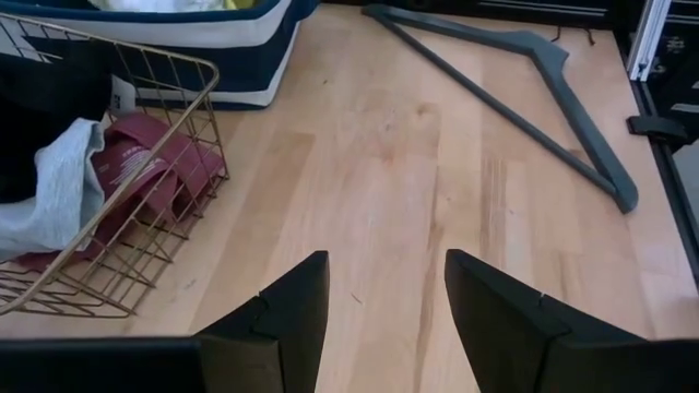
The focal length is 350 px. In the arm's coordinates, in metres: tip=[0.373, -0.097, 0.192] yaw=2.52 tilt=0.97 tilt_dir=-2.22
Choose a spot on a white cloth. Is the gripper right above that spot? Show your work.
White cloth: pixel (42, 222)
Going straight down, the gripper lands at: (358, 373)
Error right in the picture ≈ -0.232 m
Error up in the picture ≈ 0.087 m
Picture right, in the arm's axes = (cos(yaw), sin(yaw)) = (cos(2.52), sin(2.52)) = (-0.813, 0.582)
Picture up, in the arm's axes = (-sin(yaw), cos(yaw)) = (-0.582, -0.813)
Move = error right × picture right + error up × picture up = -0.232 × (-0.813, 0.582) + 0.087 × (-0.582, -0.813) = (0.138, -0.206) m
Target = tip + move = (0.373, -0.097) + (0.138, -0.206) = (0.511, -0.303) m
Length of the move = √(0.138² + (-0.206)²) = 0.248 m
Lined up (within 0.02 m)? 0.248 ≥ 0.02, so no
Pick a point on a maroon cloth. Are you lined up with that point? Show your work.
Maroon cloth: pixel (137, 131)
Going straight down, the gripper lands at: (358, 373)
Error right in the picture ≈ -0.197 m
Error up in the picture ≈ 0.182 m
Picture right, in the arm's axes = (cos(yaw), sin(yaw)) = (cos(2.52), sin(2.52)) = (-0.813, 0.582)
Picture up, in the arm's axes = (-sin(yaw), cos(yaw)) = (-0.582, -0.813)
Move = error right × picture right + error up × picture up = -0.197 × (-0.813, 0.582) + 0.182 × (-0.582, -0.813) = (0.054, -0.263) m
Target = tip + move = (0.373, -0.097) + (0.054, -0.263) = (0.427, -0.360) m
Length of the move = √(0.054² + (-0.263)²) = 0.268 m
Lined up (within 0.02 m)? 0.268 ≥ 0.02, so no
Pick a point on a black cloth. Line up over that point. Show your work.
Black cloth: pixel (57, 92)
Going straight down, the gripper lands at: (358, 373)
Error right in the picture ≈ -0.245 m
Error up in the picture ≈ 0.187 m
Picture right, in the arm's axes = (cos(yaw), sin(yaw)) = (cos(2.52), sin(2.52)) = (-0.813, 0.582)
Picture up, in the arm's axes = (-sin(yaw), cos(yaw)) = (-0.582, -0.813)
Move = error right × picture right + error up × picture up = -0.245 × (-0.813, 0.582) + 0.187 × (-0.582, -0.813) = (0.090, -0.295) m
Target = tip + move = (0.373, -0.097) + (0.090, -0.295) = (0.463, -0.392) m
Length of the move = √(0.090² + (-0.295)²) = 0.308 m
Lined up before moving (within 0.02 m)? 0.308 ≥ 0.02, so no
